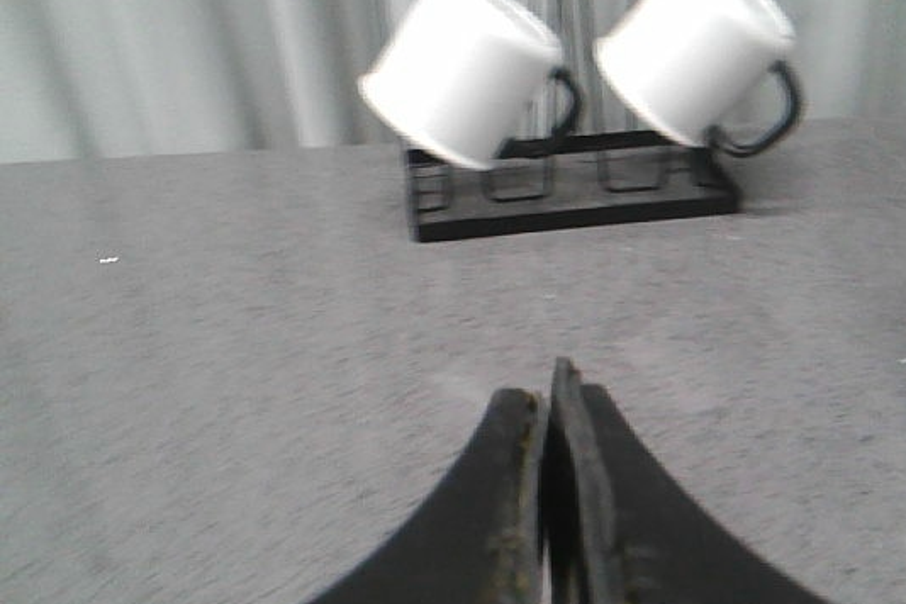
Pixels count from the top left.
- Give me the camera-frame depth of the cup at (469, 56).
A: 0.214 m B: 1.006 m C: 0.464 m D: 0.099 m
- C
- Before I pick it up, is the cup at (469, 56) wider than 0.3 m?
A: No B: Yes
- A
